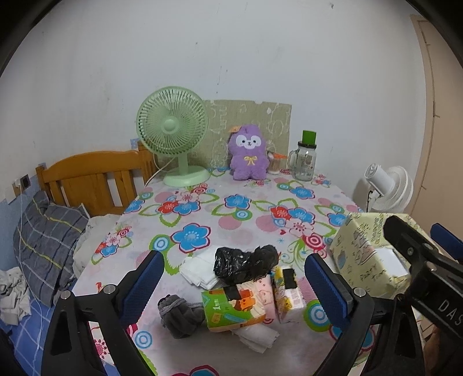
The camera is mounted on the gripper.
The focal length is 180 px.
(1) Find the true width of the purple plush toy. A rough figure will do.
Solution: I'd estimate 12 cm.
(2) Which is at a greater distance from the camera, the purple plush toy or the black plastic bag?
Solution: The farther one is the purple plush toy.
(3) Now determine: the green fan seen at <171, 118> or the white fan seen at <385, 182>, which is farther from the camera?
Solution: That's the white fan.
